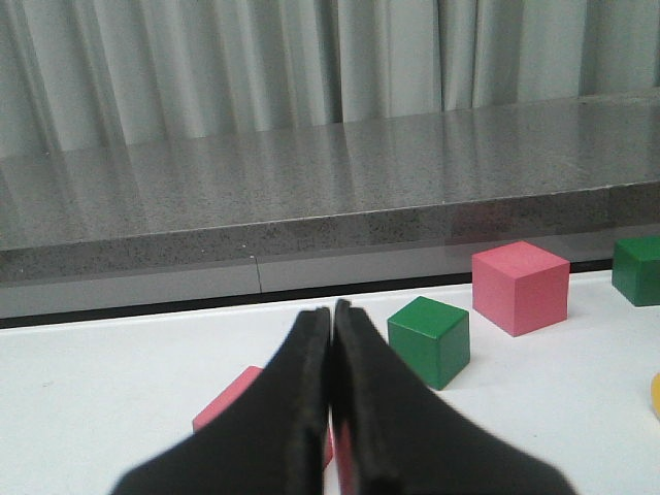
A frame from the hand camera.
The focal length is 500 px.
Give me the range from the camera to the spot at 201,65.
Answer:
1099 millimetres
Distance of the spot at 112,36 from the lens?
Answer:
1060 millimetres
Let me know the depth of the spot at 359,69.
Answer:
1104 millimetres
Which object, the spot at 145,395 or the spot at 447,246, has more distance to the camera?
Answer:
the spot at 447,246
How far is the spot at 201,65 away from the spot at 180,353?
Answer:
774 millimetres
